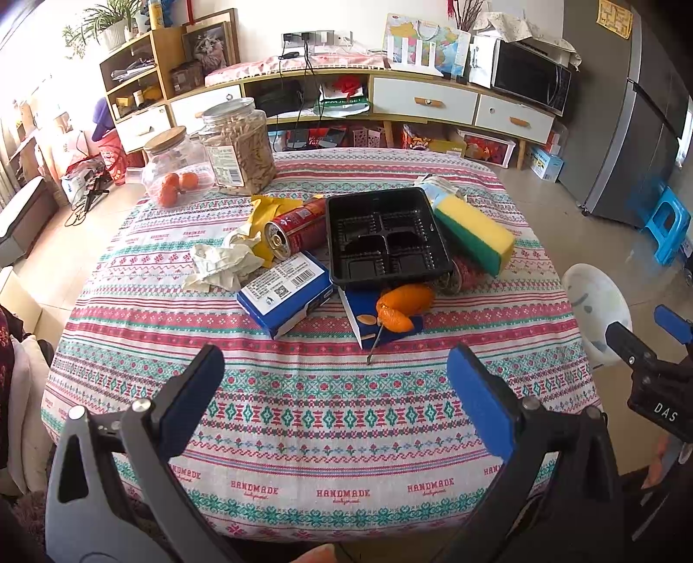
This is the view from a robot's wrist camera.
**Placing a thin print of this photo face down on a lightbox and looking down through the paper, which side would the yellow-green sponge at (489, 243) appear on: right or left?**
left

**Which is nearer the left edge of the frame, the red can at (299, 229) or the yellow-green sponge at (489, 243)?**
the red can

